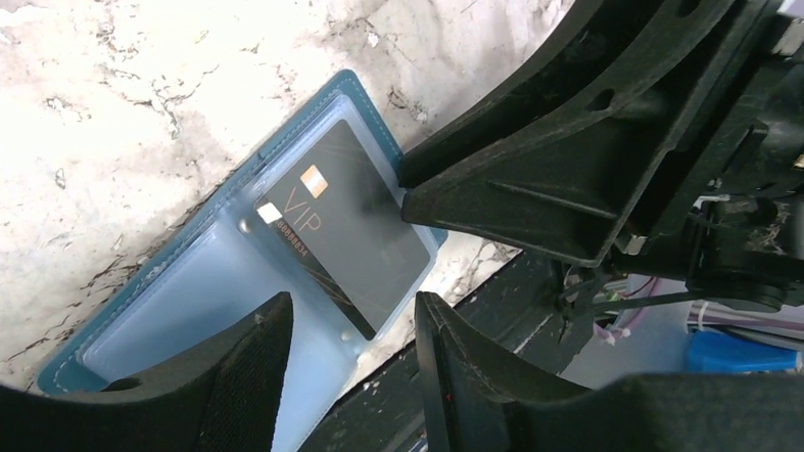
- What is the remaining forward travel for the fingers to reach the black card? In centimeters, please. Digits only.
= 4.6
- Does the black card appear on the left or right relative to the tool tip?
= left
